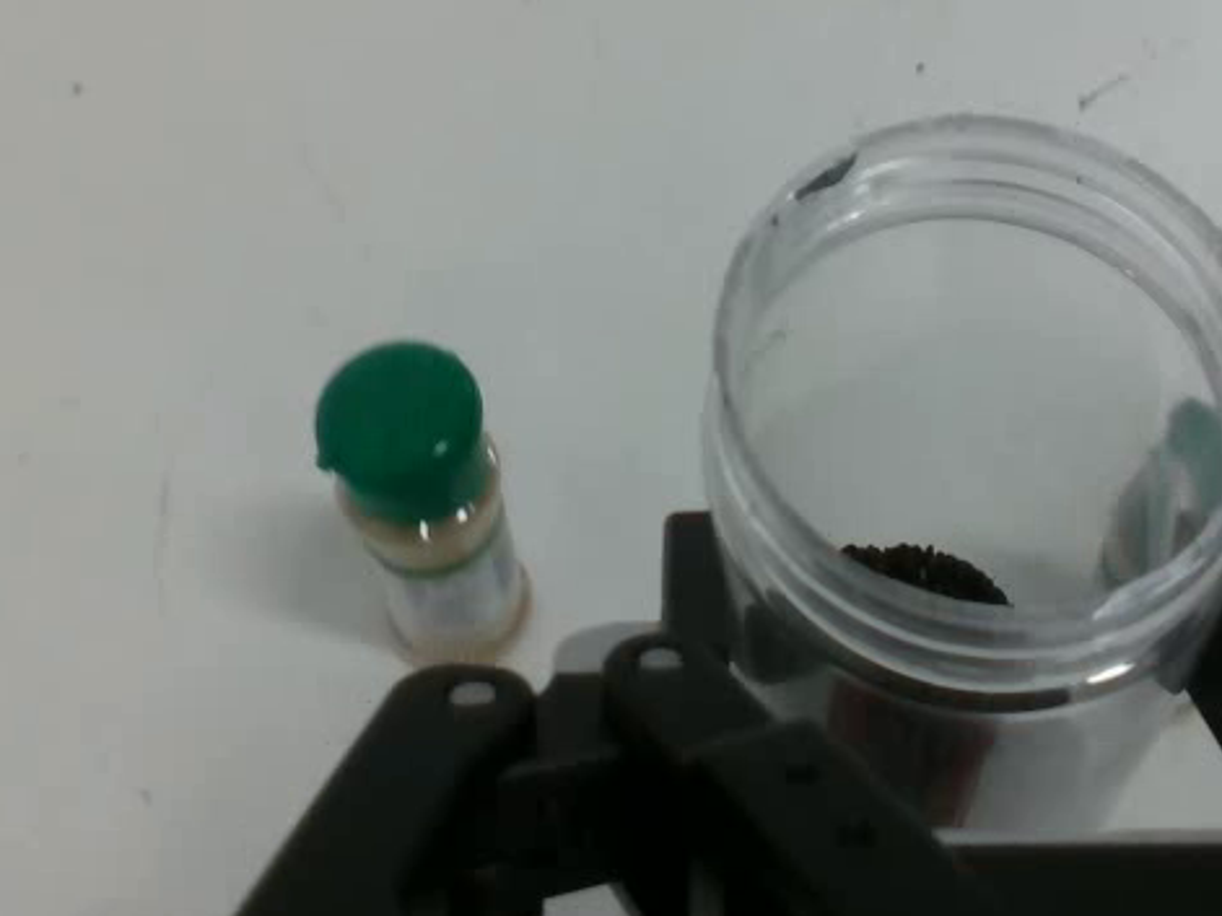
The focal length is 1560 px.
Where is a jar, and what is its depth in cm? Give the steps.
Position in the image: (406, 445)
Opposite edges: (348, 521), (499, 480)
Size in pixels = √((499 - 348)² + (521 - 480)²) = 156 px
Real size ≈ 3.5 cm
Depth = focal length · real size / size in pixels = 1560 · 3.5 / 156 = 35.0 cm
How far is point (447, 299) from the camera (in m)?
0.487
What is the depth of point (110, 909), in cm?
38.1
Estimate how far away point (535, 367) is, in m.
0.472
